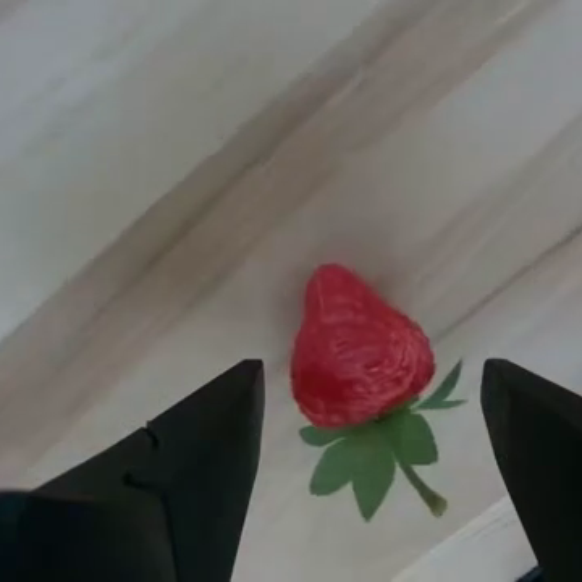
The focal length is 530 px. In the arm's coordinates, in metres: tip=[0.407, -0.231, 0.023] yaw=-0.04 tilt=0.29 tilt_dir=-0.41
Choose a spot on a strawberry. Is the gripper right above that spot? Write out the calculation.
Strawberry: at (359, 356)
Going straight down, the gripper lands at: (379, 386)
Gap right in the image: about -0.004 m
Gap up in the image: about 0.009 m
Image right, in the arm's axes = (cos(yaw), sin(yaw)) = (cos(-0.04), sin(-0.04)) = (0.999, -0.040)
Image up, in the arm's axes = (-sin(yaw), cos(yaw)) = (0.040, 0.999)
Move = gap right * image right + gap up * image up = -0.004 * (0.999, -0.040) + 0.009 * (0.040, 0.999) = (-0.004, 0.009) m
Goal = tip + move = (0.407, -0.231) + (-0.004, 0.009) = (0.403, -0.222) m
Length of the move = sqrt((-0.004)^2 + 0.009^2) = 0.010 m
Lined up (within 0.02 m)? 0.010 < 0.02, so yes
